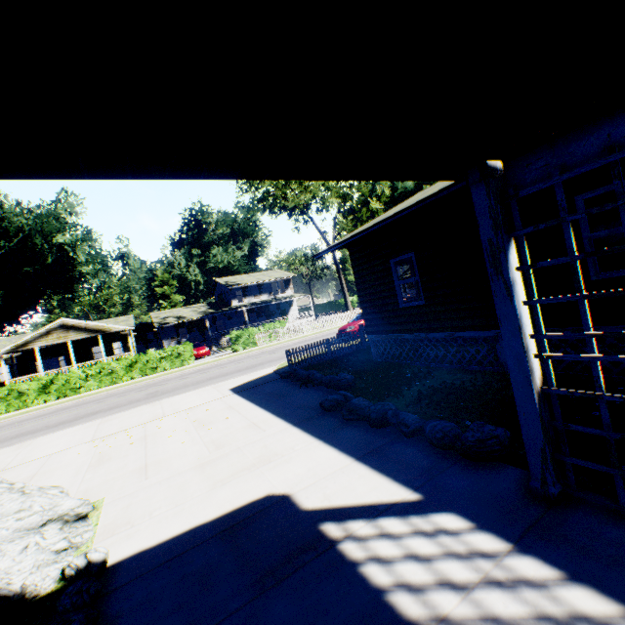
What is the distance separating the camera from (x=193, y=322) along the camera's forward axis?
4306cm

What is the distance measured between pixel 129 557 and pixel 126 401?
13396 mm

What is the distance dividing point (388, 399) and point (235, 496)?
418cm

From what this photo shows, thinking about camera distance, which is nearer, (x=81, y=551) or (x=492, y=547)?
(x=492, y=547)

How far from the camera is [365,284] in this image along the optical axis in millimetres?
11523

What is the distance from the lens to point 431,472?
4367mm

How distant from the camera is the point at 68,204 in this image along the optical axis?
56.2 meters

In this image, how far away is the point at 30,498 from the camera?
428 centimetres

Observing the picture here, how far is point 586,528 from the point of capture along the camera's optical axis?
117 inches

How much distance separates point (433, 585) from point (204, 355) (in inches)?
1160

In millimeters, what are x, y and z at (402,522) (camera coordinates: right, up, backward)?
(1025, -2389, -3547)

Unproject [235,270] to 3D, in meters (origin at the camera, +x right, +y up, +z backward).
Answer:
(-14.82, 8.02, -60.41)

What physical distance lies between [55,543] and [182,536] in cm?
169

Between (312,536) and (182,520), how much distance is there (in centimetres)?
214

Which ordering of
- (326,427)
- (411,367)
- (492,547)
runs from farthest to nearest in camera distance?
(411,367) > (326,427) > (492,547)

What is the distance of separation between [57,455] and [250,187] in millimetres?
32045

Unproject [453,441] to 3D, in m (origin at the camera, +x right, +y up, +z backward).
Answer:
(2.14, -1.97, -4.75)

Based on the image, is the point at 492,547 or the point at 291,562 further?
the point at 291,562

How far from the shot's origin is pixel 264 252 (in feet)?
219

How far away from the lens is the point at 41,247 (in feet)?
176

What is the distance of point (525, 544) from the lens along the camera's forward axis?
2.94 meters

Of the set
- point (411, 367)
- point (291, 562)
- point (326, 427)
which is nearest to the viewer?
point (291, 562)

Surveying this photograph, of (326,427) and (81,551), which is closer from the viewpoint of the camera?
(81,551)
